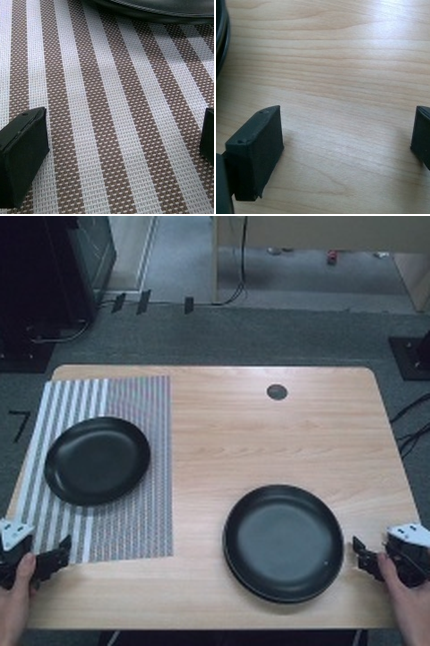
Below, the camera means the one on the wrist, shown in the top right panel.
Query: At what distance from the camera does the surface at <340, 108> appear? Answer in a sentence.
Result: From the viewpoint of this photo, the surface at <340, 108> is 4.6 inches away.
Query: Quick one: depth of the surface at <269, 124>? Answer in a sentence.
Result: The distance from the camera to the surface at <269, 124> comes out to 3.0 inches.
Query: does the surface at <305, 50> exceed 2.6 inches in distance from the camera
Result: Yep.
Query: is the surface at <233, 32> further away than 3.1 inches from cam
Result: Yep.
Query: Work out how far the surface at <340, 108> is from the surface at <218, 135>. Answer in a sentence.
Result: Taking depth into account, the surface at <340, 108> and the surface at <218, 135> are 2.8 inches apart.
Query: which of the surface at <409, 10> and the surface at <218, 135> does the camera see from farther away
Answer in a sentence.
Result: When the surface at <409, 10> and the surface at <218, 135> are compared by camera distance, the farther is the surface at <409, 10>.
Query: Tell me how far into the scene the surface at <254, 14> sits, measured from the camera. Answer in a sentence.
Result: The distance from the camera to the surface at <254, 14> comes out to 6.4 inches.
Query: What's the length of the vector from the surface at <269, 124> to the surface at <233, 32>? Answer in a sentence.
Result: The actual distance between the surface at <269, 124> and the surface at <233, 32> is close to 4.5 inches.
